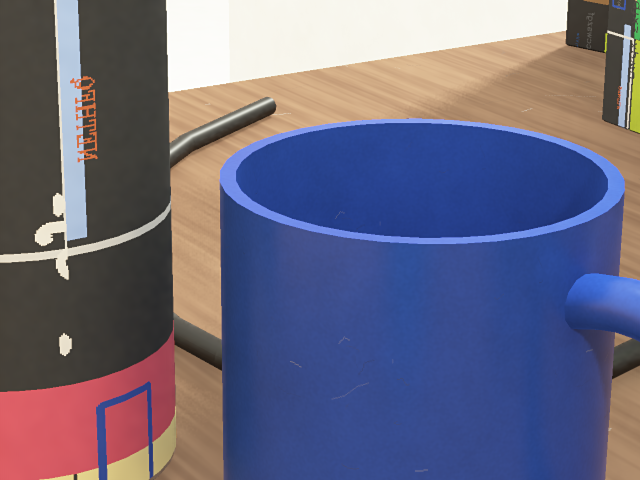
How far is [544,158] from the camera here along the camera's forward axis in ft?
1.182

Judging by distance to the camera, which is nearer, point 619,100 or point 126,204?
point 126,204

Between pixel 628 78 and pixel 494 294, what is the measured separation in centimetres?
34.4

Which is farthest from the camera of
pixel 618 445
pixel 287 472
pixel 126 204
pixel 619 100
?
pixel 619 100

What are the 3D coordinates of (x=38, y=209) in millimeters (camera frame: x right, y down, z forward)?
(-53, -6, 342)

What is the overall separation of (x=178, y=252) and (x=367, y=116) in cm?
15.4

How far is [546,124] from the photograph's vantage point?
2.124 ft

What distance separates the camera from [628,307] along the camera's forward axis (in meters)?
0.306

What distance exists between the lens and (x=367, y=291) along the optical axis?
307mm

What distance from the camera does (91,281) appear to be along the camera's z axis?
352mm

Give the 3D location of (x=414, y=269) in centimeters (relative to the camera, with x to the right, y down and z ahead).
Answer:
(1.6, 0.5, 30.4)

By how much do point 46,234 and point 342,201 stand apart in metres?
0.064

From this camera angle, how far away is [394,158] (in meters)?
0.373

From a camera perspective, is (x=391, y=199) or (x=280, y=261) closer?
(x=280, y=261)

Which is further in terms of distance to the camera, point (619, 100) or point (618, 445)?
point (619, 100)

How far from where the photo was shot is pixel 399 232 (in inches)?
14.89

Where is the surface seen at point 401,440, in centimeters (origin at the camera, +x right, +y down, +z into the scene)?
(1.4, 3.5, 31.5)

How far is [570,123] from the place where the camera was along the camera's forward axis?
0.649 metres

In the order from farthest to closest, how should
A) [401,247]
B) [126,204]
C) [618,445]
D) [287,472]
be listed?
1. [618,445]
2. [126,204]
3. [287,472]
4. [401,247]

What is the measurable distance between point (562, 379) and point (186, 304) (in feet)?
0.596

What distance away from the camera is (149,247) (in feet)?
1.192

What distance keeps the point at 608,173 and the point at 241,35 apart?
185.9cm
